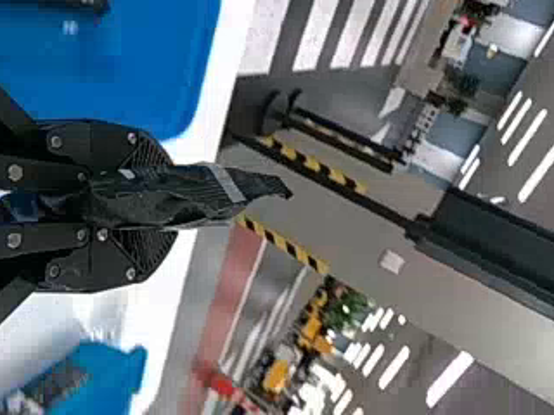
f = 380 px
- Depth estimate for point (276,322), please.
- roughly 23.7 feet
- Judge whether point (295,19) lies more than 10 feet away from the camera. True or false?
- false
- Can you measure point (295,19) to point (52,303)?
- roughly 7.0 feet
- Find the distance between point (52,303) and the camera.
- roughly 1.4 feet
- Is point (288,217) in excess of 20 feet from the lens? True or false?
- false
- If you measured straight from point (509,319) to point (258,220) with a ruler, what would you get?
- roughly 5.8 feet
